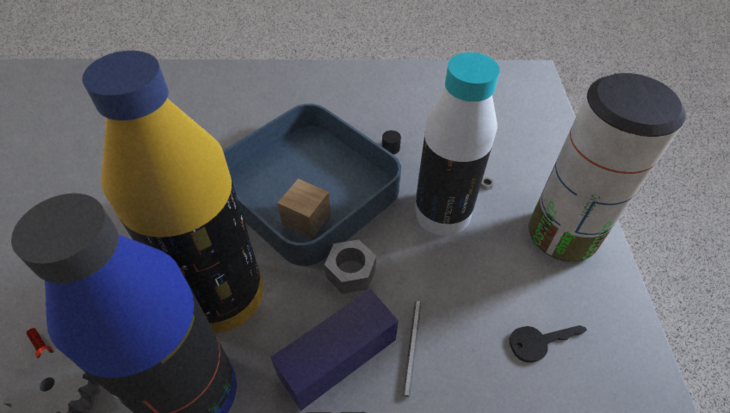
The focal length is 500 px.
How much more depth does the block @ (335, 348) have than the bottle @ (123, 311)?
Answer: 10.5 centimeters.
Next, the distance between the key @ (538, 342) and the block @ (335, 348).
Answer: 13.5 centimeters.
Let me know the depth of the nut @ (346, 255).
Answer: 36.0 centimeters.
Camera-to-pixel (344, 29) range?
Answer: 212.7 centimeters.
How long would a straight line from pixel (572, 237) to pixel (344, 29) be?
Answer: 196.2 centimeters.
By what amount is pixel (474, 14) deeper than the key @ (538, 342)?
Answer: 189.0 centimeters.
